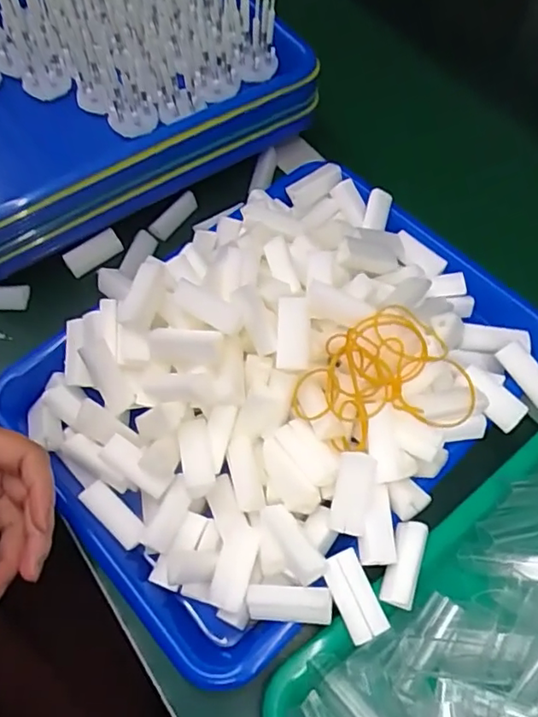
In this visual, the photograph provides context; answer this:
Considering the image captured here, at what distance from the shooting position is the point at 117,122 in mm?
451

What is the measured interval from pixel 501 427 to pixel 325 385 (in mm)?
113

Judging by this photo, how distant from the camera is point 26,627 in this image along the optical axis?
12.78 inches

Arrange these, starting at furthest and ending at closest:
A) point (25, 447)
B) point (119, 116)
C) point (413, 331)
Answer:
point (119, 116) > point (413, 331) > point (25, 447)

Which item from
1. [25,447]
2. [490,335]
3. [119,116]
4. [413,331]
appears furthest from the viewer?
[119,116]

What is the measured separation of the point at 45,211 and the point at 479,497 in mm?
348

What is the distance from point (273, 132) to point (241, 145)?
0.033 m

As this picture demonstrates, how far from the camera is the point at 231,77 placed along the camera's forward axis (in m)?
0.464

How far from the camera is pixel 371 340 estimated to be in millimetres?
359

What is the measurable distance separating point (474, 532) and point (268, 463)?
13.1 centimetres

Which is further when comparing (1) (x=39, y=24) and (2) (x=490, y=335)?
(1) (x=39, y=24)

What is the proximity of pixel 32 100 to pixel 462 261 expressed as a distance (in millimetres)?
375

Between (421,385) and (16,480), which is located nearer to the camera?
(16,480)

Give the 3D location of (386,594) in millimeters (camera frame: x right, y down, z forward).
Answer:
(65, 131, 316)

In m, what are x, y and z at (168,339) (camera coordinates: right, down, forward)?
(-0.061, -0.012, 0.347)

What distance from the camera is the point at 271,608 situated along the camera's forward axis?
1.022ft

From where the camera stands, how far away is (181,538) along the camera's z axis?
13.58 inches

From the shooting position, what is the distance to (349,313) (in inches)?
14.61

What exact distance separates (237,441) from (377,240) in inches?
7.13

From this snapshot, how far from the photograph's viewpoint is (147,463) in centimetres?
33.3

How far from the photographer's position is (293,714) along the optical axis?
0.964ft

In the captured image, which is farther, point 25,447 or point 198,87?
point 198,87

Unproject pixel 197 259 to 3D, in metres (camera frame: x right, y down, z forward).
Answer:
(-0.048, -0.067, 0.385)
